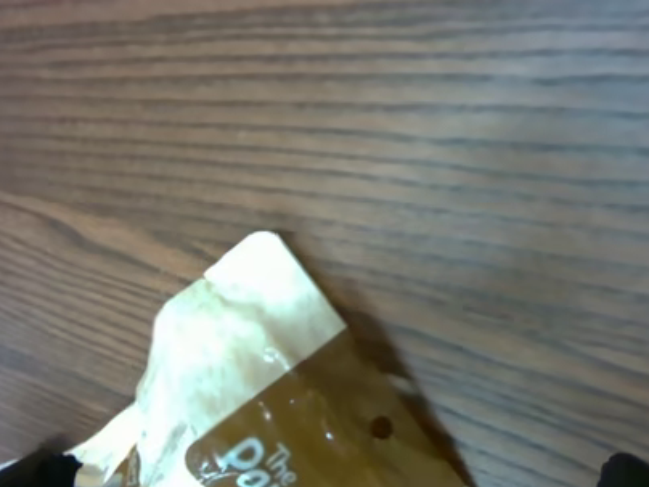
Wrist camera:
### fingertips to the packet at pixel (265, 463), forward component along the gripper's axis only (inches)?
Approx. 2.2 in.

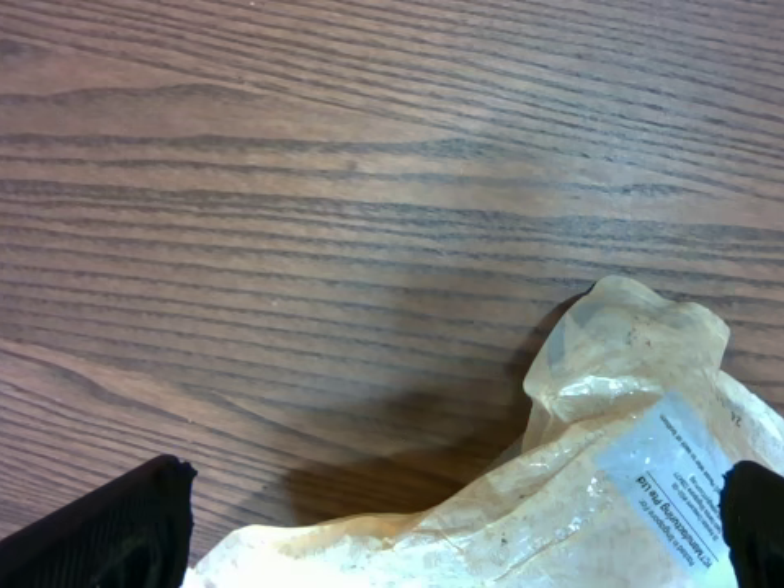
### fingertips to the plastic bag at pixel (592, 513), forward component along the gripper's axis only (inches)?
Approx. 1.6 in.

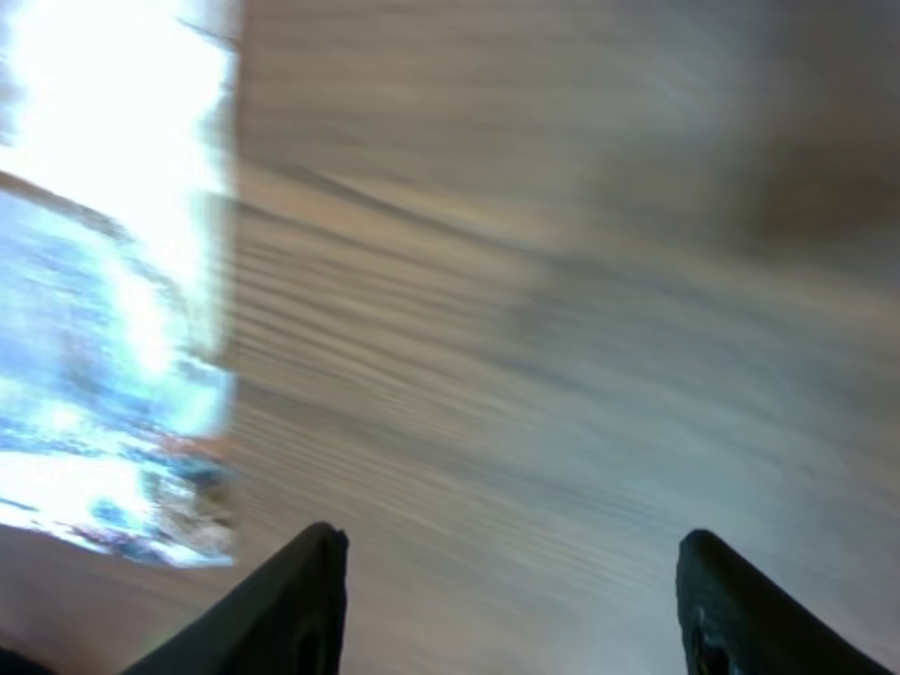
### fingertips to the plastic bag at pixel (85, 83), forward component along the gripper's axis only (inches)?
Approx. 3.6 in.

